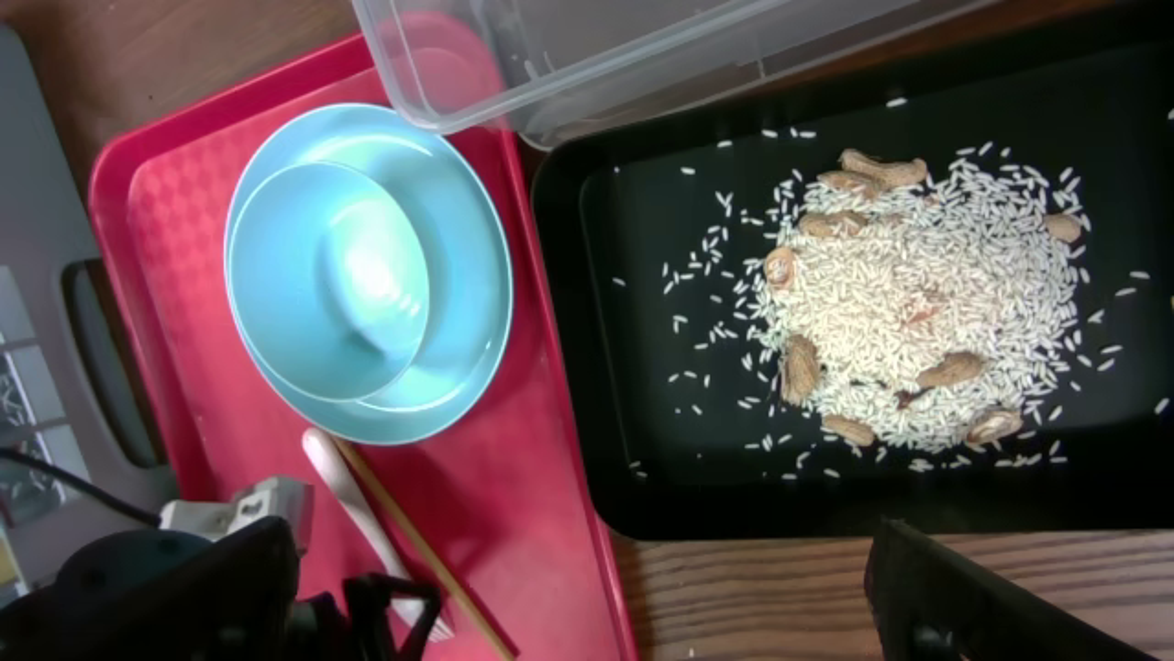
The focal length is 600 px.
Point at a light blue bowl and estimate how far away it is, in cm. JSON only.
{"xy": [327, 272], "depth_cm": 34.6}
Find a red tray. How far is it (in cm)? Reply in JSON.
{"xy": [487, 485], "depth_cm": 34.5}
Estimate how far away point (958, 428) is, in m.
0.263
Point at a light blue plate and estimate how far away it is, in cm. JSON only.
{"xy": [353, 134], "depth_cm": 31.7}
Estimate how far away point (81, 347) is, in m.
0.391
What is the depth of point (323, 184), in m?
0.309
